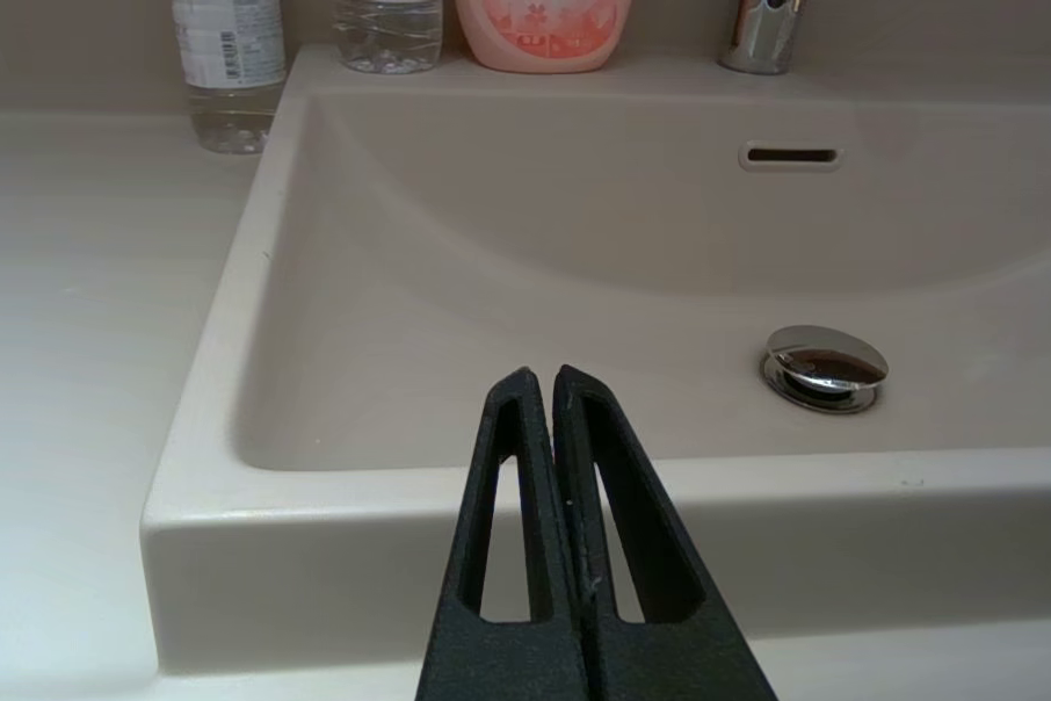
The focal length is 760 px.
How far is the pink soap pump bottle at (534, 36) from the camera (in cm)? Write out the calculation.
Physical size ≈ 9.4 cm
Edge pixels: (466, 36), (620, 36)
Apparent size = 620 - 466 = 154 px
Depth = focal length × physical size / apparent size = 760 × 9.4 / 154 = 46.4 cm
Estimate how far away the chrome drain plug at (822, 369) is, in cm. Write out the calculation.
Physical size ≈ 6.0 cm
Edge pixels: (767, 349), (877, 389)
Apparent size = √((877 - 767)² + (389 - 349)²) = 117 px
Depth = focal length × physical size / apparent size = 760 × 6.0 / 117 = 39.0 cm
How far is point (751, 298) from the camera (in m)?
0.48
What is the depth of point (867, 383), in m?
0.40
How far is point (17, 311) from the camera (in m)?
0.32
